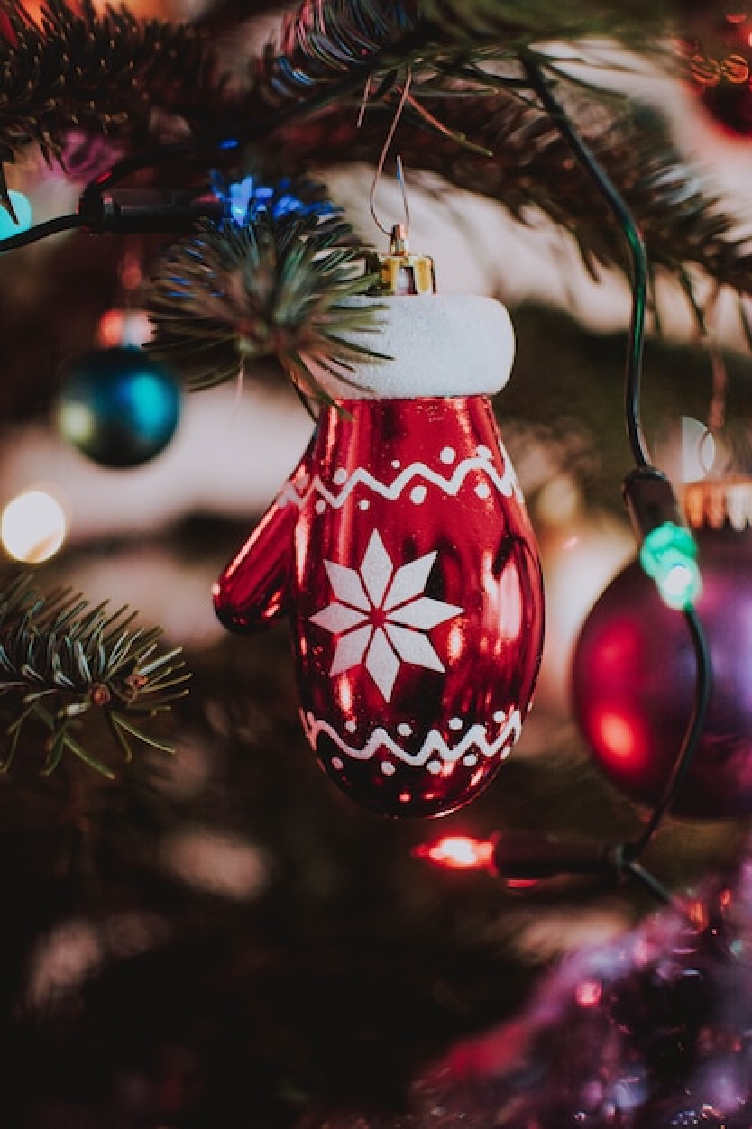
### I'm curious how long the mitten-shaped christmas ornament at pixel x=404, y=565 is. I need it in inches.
around 3.8 inches

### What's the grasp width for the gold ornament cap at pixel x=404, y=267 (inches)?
around 0.4 inches

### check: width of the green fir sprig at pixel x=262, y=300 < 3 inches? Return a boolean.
true

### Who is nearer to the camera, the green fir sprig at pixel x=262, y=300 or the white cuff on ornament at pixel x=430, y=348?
the green fir sprig

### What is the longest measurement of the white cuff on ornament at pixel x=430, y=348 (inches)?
around 1.3 inches

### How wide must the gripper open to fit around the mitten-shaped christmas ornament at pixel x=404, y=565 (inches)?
around 2.0 inches

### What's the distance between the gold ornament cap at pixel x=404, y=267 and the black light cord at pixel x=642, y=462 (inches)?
around 2.2 inches

